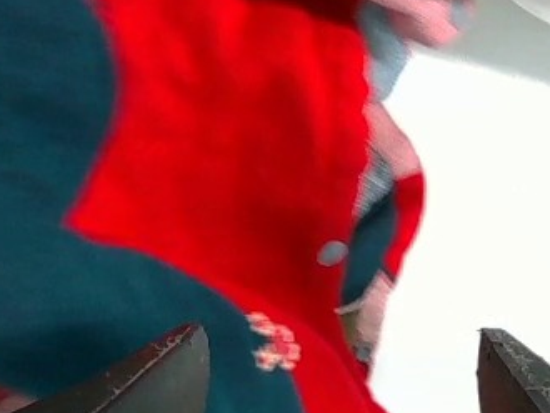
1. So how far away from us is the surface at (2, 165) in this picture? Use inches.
The camera is 8.4 inches from the surface at (2, 165).
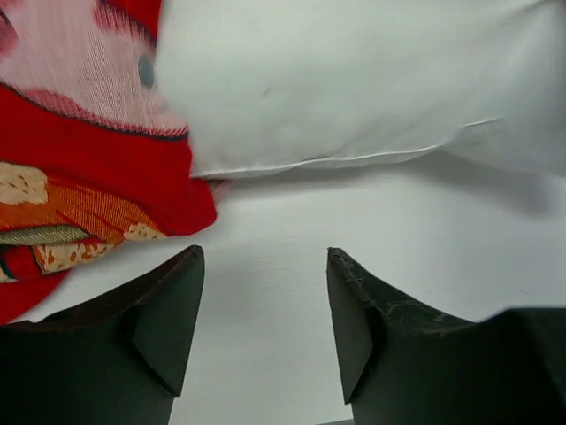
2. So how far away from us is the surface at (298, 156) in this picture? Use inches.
The camera is 9.7 inches from the surface at (298, 156).
